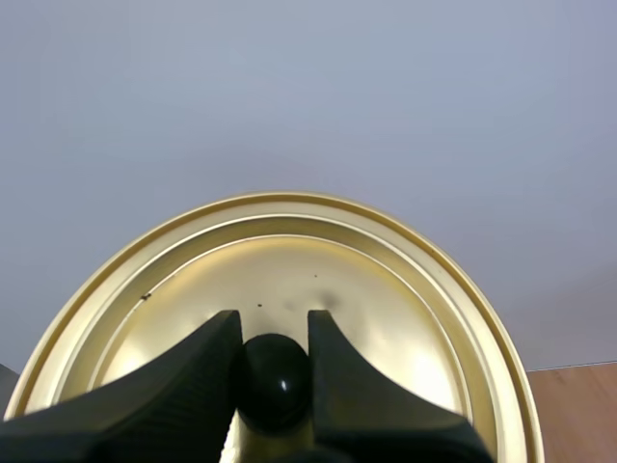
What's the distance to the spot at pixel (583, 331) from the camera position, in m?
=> 0.438m.
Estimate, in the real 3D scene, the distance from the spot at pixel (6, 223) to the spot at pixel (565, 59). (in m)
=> 0.382m.
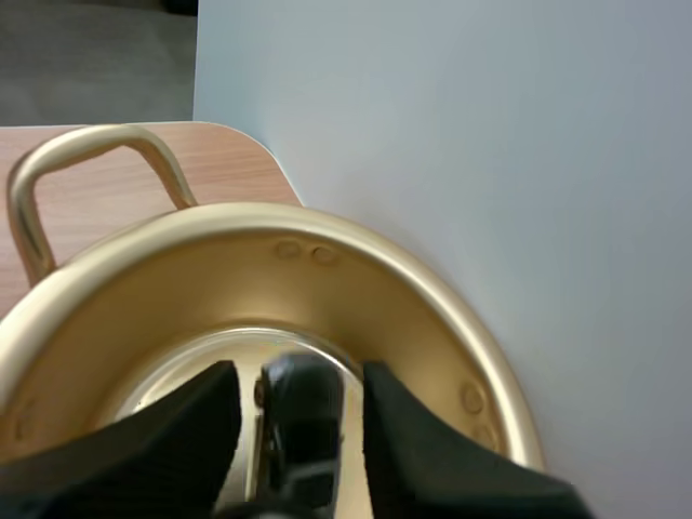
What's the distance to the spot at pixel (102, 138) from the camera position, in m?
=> 0.126m.
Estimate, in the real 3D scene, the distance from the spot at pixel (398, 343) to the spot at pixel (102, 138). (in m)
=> 0.132m.
